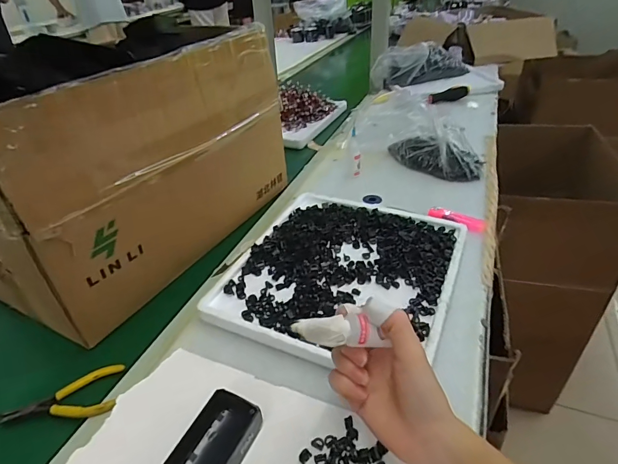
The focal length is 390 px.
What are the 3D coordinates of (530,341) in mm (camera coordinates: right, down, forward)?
(565, 279, 1003)

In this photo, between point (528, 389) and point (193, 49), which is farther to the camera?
point (528, 389)

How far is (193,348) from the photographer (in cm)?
41.1

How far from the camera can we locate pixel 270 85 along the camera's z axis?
1.908 feet

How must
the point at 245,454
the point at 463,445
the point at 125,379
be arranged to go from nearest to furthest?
the point at 463,445, the point at 245,454, the point at 125,379

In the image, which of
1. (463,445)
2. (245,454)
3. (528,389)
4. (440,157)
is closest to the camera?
(463,445)

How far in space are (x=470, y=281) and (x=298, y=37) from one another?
160.0 cm

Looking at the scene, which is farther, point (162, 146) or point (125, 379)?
point (162, 146)

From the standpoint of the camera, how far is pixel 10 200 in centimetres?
33.2

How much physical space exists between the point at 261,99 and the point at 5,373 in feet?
1.50

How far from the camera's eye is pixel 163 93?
16.55 inches

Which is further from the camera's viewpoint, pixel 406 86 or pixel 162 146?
pixel 406 86

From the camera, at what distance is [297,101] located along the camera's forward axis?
94.1 centimetres

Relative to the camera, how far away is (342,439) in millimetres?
324

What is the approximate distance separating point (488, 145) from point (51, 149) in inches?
29.43

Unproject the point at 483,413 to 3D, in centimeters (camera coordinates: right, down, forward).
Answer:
(15.6, 16.3, 35.2)

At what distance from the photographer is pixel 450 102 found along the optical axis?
1.01m

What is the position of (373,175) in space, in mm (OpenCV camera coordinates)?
(116, -100, 704)

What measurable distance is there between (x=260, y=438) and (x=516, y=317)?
2.810 ft

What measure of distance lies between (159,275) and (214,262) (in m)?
0.07

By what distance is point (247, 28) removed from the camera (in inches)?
20.95

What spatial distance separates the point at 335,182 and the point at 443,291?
0.32m

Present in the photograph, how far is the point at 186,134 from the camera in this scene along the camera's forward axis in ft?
1.52
